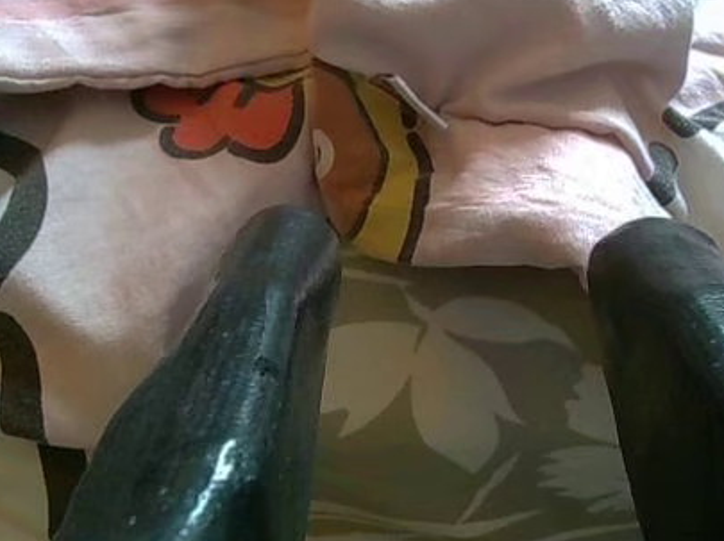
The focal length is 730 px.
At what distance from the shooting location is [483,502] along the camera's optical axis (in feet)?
0.830

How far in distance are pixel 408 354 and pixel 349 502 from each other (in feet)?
0.246

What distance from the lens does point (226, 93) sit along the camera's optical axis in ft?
0.660

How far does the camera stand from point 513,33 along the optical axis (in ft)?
0.573

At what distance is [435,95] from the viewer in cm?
18.3

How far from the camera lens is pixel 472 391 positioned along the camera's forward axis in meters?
0.218

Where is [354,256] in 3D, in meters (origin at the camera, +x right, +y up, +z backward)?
(-0.002, 0.004, -0.212)

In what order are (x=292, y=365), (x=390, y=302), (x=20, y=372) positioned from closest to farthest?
(x=292, y=365), (x=20, y=372), (x=390, y=302)

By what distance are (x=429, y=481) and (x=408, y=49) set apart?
0.144 m

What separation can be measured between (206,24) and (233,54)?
0.48 inches

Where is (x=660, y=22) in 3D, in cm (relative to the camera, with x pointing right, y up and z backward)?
(8.1, 6.7, -18.4)

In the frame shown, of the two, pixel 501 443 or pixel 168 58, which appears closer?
pixel 168 58

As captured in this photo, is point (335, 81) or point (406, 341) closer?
point (335, 81)

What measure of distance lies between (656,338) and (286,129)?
5.34 inches

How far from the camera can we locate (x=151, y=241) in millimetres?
182

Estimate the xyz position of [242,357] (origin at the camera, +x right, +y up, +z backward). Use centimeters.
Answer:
(-1.1, -0.8, -6.7)

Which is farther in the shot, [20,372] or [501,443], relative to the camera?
[501,443]

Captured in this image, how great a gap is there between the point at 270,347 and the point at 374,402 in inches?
6.15

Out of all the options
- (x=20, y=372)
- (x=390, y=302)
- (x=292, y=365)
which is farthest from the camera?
(x=390, y=302)

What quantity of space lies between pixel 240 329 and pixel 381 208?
12.4 cm

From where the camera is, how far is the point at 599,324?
104 millimetres

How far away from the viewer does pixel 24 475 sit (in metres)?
0.187

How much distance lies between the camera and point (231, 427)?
0.061m
